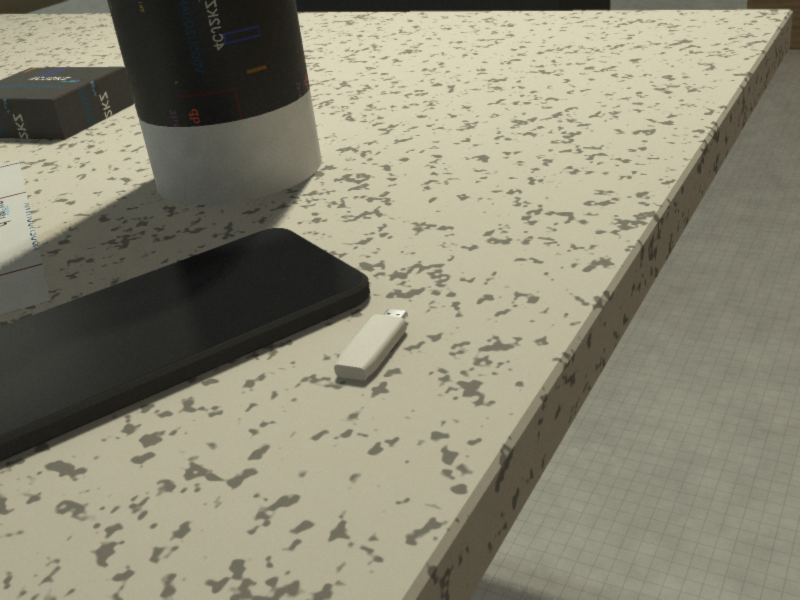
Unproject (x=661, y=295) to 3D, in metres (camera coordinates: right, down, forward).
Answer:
(0.509, -0.009, 1.771)

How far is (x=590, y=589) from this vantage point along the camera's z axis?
115.6cm

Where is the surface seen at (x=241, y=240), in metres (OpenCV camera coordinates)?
(-0.067, -0.025, 0.384)

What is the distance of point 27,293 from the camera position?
382 millimetres

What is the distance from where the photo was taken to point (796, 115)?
8.334ft

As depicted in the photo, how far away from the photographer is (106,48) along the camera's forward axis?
802 mm

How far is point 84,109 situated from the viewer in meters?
0.584

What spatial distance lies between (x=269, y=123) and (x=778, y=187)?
6.438 ft

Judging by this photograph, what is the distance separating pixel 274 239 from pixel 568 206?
0.128 meters

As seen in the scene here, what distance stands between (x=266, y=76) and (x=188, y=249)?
0.091m

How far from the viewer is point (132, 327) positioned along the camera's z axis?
0.328m

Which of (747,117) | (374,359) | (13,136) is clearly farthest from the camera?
(13,136)

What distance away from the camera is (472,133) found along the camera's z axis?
0.493 m

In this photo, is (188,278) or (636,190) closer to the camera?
(188,278)

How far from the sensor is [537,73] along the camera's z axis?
579 mm

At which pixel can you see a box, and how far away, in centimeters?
(60, 100), 56.4 centimeters

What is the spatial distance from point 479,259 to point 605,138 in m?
0.142

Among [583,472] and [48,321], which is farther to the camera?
[583,472]
